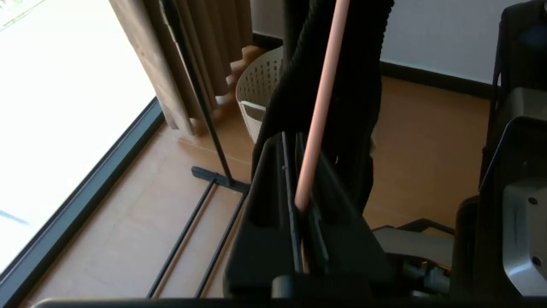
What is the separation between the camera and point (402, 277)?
81.7cm

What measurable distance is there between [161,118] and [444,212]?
54.86 inches

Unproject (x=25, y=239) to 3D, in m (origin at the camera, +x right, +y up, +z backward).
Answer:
(-0.999, -0.348, -1.112)

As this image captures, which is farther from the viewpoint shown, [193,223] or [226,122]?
[226,122]

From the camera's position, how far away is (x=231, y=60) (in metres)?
1.58

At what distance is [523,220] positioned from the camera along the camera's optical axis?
26.6 cm

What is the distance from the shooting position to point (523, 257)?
0.25 metres

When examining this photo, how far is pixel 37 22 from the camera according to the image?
1042mm

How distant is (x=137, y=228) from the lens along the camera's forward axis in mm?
1145

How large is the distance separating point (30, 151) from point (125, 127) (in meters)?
0.42

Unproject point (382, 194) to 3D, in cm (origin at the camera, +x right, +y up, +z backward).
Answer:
(46.6, -16.9, -115.9)

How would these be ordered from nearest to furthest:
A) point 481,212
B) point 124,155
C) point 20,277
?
point 481,212, point 20,277, point 124,155

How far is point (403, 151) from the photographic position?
1.27m

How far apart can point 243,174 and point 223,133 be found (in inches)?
10.56

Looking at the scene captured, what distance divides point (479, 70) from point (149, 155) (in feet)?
5.42

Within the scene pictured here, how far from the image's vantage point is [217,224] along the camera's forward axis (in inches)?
44.45

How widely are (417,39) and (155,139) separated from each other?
1.38m

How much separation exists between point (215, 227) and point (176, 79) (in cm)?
61.3

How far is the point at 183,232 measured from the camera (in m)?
1.12

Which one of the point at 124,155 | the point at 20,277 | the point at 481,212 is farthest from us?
the point at 124,155

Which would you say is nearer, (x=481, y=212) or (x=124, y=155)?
(x=481, y=212)

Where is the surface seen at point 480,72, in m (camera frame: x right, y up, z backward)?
(1.006, 0.394, -1.317)

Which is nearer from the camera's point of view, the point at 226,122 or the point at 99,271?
the point at 99,271
